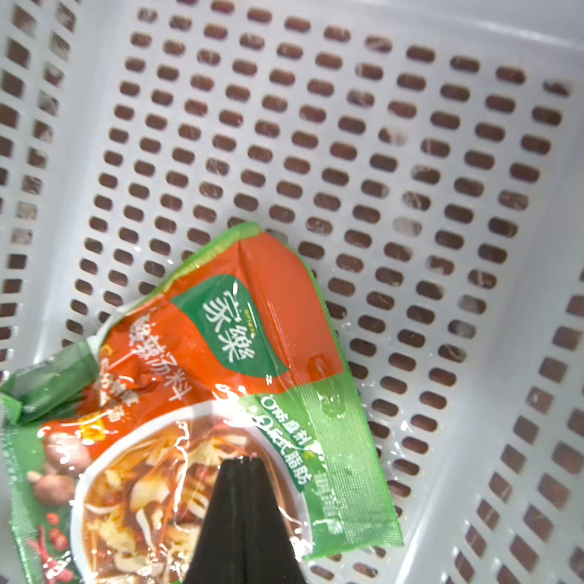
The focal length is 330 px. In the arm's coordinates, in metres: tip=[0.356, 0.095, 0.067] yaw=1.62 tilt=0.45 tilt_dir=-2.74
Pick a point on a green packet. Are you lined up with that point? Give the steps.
Green packet: at (209, 375)
Spot straight below the gripper: (257, 436)
Offset right in the image ≈ -0.017 m
Offset up in the image ≈ 0.020 m
Image right, in the arm's axes = (cos(yaw), sin(yaw)) = (cos(1.62), sin(1.62)) = (-0.049, 0.999)
Image up, in the arm's axes = (-sin(yaw), cos(yaw)) = (-0.999, -0.049)
Move = offset right × image right + offset up × image up = -0.017 × (-0.049, 0.999) + 0.020 × (-0.999, -0.049) = (-0.019, -0.018) m
New position = tip + move = (0.356, 0.095) + (-0.019, -0.018) = (0.337, 0.077) m
Distance to move = √((-0.019)² + (-0.018)²) = 0.026 m
Lined up (within 0.02 m)? 0.026 ≥ 0.02, so no
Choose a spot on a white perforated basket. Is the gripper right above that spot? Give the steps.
White perforated basket: at (474, 151)
Spot straight below the gripper: (257, 436)
Offset right in the image ≈ 0.077 m
Offset up in the image ≈ 0.097 m
Image right, in the arm's axes = (cos(yaw), sin(yaw)) = (cos(1.62), sin(1.62)) = (-0.049, 0.999)
Image up, in the arm's axes = (-sin(yaw), cos(yaw)) = (-0.999, -0.049)
Move = offset right × image right + offset up × image up = 0.077 × (-0.049, 0.999) + 0.097 × (-0.999, -0.049) = (-0.101, 0.072) m
New position = tip + move = (0.356, 0.095) + (-0.101, 0.072) = (0.255, 0.167) m
Distance to move = √((-0.101)² + 0.072²) = 0.124 m
Lined up (within 0.02 m)? 0.124 ≥ 0.02, so no
